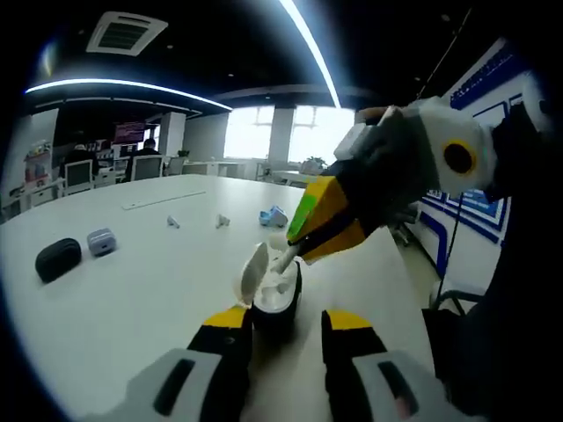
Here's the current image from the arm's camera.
**Question:** Need depth of the surface at column 415, row 233 from the camera. Give it in mm.
**Answer:** 2579 millimeters

**Question:** Quick one: depth of the surface at column 279, row 377? Give it in mm.
**Answer:** 86 millimeters

**Question:** So which is further, the surface at column 357, row 105 or the surface at column 254, row 218?
**Answer:** the surface at column 357, row 105

**Question:** Tell me how far it is between the surface at column 393, row 341 and the surface at column 303, row 207. Give it in mm.
**Answer:** 135 millimeters

**Question:** Range to the surface at column 303, row 207? Give it in mm.
**Answer:** 113 millimeters

**Question:** How far does the camera sit from the surface at column 393, row 341? Give it in mm.
**Answer:** 112 millimeters

**Question:** What's the length of the vector from the surface at column 313, row 83 to the surface at column 415, row 233? Give it in mm.
**Answer:** 3714 millimeters

